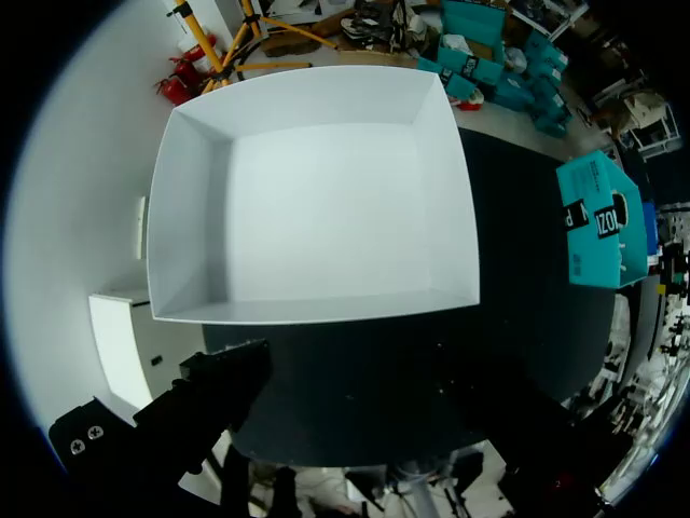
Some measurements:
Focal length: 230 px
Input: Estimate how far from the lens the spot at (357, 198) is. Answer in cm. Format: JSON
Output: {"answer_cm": 34.1}
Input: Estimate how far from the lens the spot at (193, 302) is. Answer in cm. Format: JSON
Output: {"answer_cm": 29.2}
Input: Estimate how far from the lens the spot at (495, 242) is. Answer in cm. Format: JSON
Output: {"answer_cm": 35.0}
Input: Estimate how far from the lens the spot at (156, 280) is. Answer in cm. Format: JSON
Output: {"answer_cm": 21.3}
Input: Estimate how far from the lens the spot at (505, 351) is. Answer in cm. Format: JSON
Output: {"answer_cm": 35.3}
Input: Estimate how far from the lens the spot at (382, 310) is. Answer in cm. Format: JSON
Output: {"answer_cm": 24.8}
